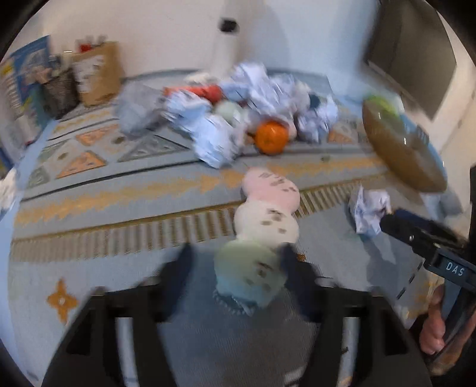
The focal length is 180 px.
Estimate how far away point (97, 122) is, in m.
0.21
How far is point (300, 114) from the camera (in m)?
0.22
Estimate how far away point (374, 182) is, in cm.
22.8
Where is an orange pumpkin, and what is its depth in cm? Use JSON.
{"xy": [271, 136], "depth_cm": 18.8}
